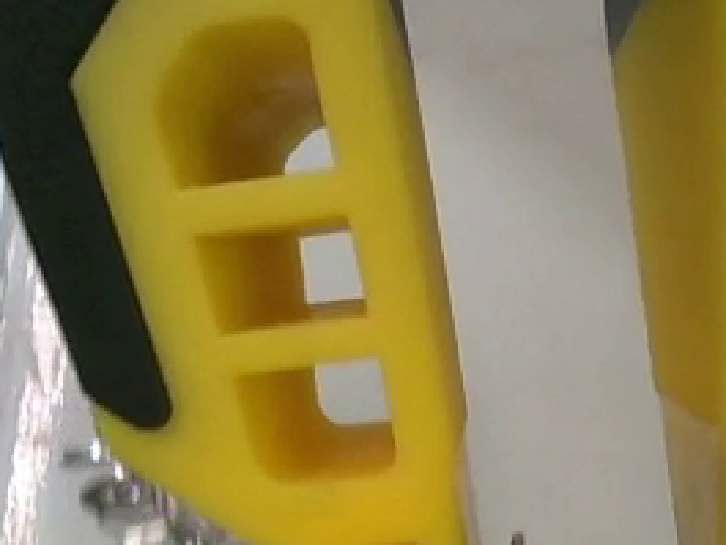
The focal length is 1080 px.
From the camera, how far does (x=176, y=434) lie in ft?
0.268

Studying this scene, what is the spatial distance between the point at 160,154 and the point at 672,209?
0.044 meters

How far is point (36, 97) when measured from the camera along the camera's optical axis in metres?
0.074

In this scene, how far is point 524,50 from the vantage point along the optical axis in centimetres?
32.1

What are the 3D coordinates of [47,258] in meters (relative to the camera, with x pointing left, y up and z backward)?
(0.022, 0.001, -0.078)

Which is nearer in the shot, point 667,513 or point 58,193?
point 58,193

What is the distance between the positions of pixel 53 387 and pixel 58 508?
32mm

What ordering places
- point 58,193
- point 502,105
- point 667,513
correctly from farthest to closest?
point 502,105 → point 667,513 → point 58,193

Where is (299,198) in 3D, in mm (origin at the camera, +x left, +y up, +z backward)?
(4, 5, -75)

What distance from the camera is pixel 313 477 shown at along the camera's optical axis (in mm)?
83

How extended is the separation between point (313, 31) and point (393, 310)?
20 mm

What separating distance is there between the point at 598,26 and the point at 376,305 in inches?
10.52

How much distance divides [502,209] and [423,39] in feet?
0.186

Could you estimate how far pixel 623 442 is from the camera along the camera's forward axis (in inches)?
11.24

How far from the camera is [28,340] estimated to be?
0.975 feet

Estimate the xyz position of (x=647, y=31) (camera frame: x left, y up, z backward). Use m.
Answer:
(-0.026, 0.022, -0.099)

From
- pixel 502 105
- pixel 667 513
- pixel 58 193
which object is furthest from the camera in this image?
pixel 502 105

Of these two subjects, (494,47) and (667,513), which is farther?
(494,47)

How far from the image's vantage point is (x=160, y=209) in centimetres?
7.6

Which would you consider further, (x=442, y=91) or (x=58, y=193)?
(x=442, y=91)

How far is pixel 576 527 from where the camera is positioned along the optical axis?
0.914 ft

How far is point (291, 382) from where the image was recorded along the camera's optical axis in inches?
3.46

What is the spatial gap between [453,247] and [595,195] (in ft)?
0.145
